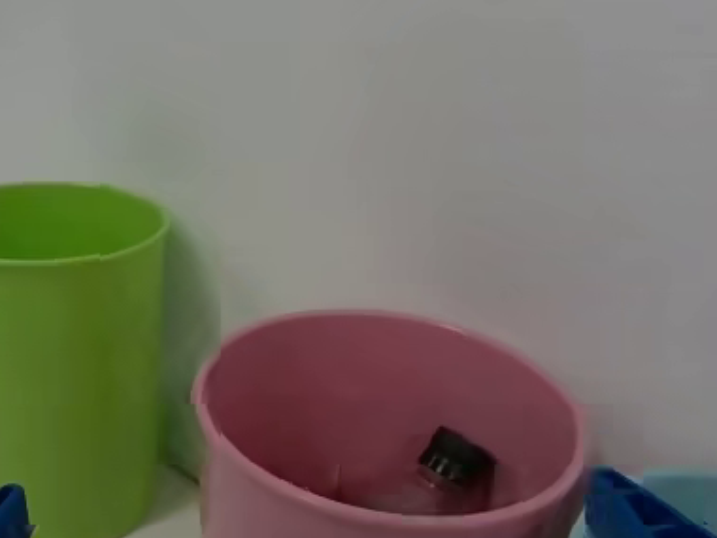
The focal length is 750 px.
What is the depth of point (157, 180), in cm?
53.3
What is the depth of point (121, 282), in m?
0.448
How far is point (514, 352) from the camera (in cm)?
36.2
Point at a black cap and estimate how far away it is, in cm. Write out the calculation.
Position in the image: (444, 453)
Edge pixels: (430, 443), (483, 475)
Size in the image = √((483 − 430)² + (475 − 443)²) = 62 px
Physical size ≈ 3.2 cm
Distance = focal length × physical size ÷ size in the image = 750 × 3.2 ÷ 62 = 38.7 cm
